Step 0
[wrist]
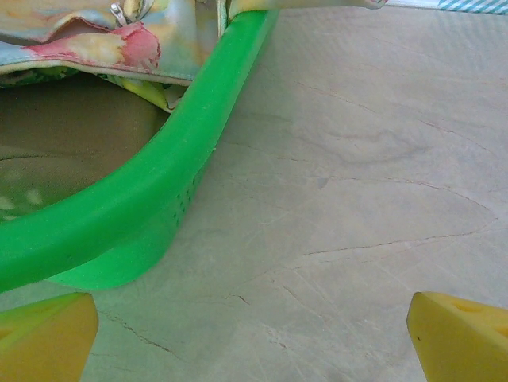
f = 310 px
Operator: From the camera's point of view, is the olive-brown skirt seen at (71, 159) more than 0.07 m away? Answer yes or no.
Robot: Yes
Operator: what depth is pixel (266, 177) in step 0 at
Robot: Roughly 0.20 m
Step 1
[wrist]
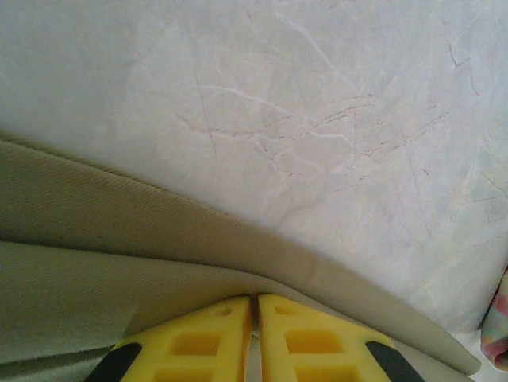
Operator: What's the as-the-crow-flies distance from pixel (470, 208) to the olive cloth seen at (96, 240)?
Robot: Roughly 0.16 m
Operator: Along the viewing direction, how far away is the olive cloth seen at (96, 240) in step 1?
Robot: Roughly 0.06 m
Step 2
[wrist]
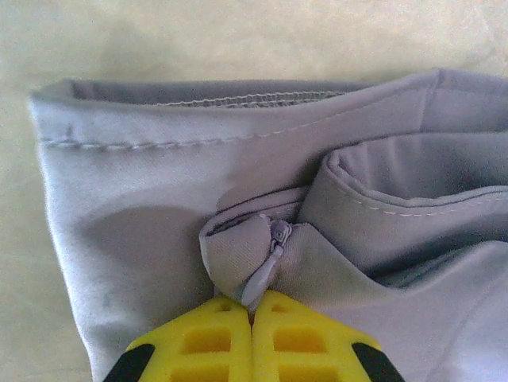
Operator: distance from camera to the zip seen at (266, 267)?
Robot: Roughly 0.08 m
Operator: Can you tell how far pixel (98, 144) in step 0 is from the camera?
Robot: Roughly 0.13 m
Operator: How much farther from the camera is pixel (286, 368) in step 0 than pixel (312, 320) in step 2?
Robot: 0.06 m
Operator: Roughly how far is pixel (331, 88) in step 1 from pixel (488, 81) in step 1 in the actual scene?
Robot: Roughly 0.08 m
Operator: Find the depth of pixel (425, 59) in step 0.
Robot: Roughly 0.29 m
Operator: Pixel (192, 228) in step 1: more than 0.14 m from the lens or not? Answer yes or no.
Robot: No
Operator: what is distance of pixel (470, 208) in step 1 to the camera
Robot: Roughly 0.15 m
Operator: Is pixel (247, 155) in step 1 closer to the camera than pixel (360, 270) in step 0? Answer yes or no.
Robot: Yes
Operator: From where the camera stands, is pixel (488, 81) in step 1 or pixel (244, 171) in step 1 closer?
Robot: Pixel (244, 171) in step 1
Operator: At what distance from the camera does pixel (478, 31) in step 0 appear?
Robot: Roughly 0.32 m
